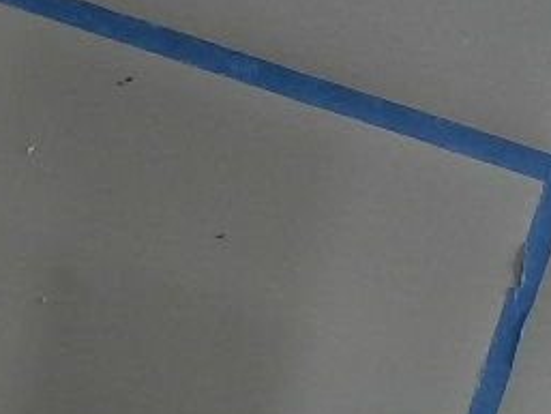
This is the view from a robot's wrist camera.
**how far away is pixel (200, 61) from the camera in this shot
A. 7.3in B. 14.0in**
B

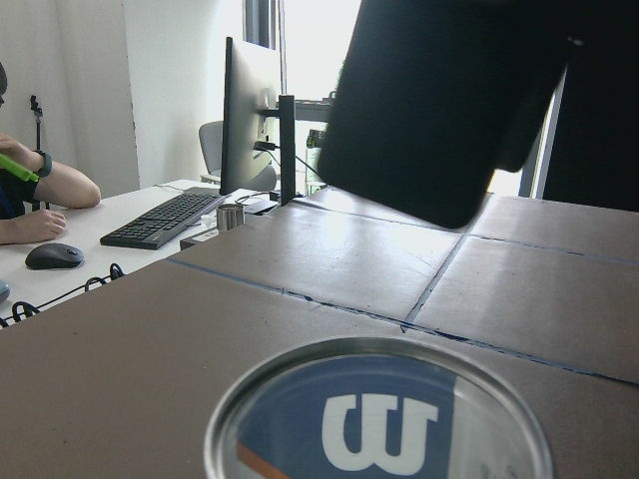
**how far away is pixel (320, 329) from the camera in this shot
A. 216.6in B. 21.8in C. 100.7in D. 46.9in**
B

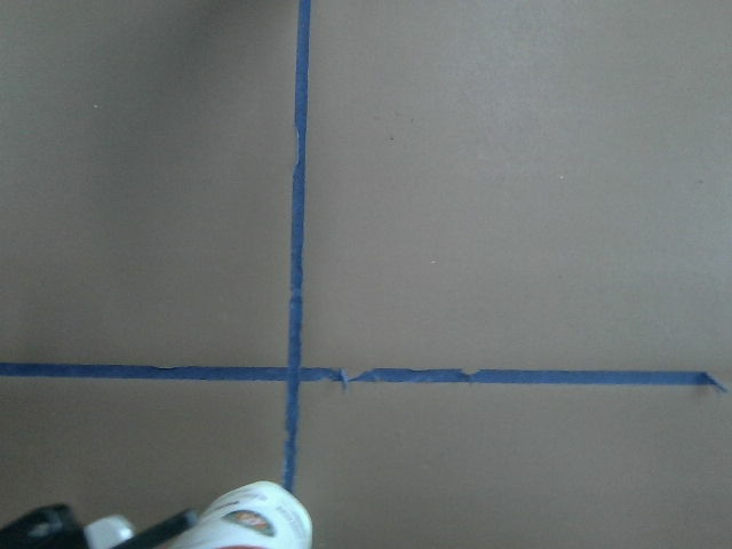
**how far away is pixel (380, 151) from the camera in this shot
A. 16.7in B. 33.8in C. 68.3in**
A

